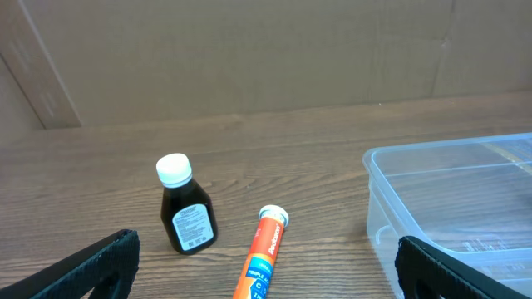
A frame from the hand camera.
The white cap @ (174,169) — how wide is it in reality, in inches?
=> 1.1 inches
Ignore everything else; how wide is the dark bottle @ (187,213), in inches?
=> 1.8 inches
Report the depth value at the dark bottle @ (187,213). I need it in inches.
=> 10.5 inches
